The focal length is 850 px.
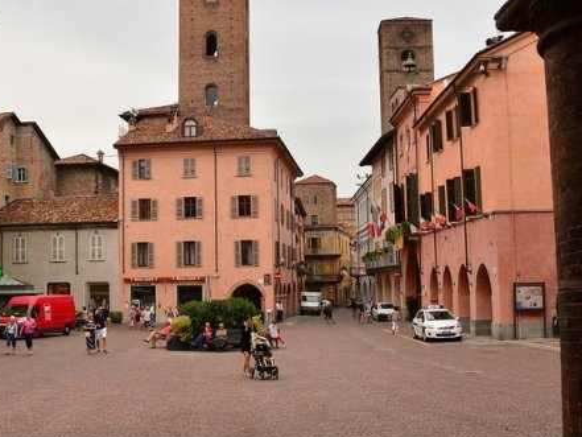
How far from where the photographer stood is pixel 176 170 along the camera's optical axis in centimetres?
5093

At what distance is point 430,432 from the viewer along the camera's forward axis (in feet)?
39.7

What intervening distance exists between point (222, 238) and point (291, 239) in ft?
45.4

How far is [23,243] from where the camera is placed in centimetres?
5390

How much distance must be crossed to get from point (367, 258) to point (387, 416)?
4975 centimetres

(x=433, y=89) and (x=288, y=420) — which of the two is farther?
(x=433, y=89)

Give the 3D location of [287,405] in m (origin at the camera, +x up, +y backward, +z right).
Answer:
(-3.37, -15.29, -0.08)

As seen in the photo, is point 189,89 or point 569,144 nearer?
point 569,144

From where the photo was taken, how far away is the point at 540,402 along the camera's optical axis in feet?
50.3

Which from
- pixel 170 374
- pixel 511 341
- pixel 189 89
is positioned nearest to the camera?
pixel 170 374

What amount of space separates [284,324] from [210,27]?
1016 inches

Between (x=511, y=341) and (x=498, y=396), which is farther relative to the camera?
(x=511, y=341)

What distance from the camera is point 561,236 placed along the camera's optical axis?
6.16m

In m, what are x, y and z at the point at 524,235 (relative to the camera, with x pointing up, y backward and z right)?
(-0.64, -32.14, 8.65)

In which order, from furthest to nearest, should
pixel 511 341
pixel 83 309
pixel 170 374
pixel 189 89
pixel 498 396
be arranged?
pixel 189 89
pixel 83 309
pixel 511 341
pixel 170 374
pixel 498 396

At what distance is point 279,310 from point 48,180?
2403cm

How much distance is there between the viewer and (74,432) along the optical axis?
1221cm

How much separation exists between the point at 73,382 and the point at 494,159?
1896 cm

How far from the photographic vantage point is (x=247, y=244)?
49.9 meters

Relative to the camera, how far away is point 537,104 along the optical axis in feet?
105

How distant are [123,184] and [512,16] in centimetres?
4562

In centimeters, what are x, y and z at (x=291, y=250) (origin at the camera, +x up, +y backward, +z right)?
(-235, -6305, -2)

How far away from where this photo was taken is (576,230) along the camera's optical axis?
5.97 m
